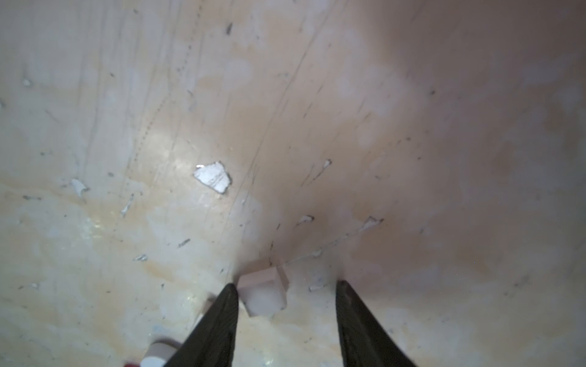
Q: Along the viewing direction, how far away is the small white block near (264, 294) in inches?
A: ~3.4 inches
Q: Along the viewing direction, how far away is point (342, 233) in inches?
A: ~3.4 inches
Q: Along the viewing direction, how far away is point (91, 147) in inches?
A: ~3.1 inches
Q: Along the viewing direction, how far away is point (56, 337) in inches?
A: ~4.4 inches
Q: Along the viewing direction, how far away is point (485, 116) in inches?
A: ~2.8 inches
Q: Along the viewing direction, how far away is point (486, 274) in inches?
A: ~3.6 inches
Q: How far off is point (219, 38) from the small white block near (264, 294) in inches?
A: ~3.6 inches
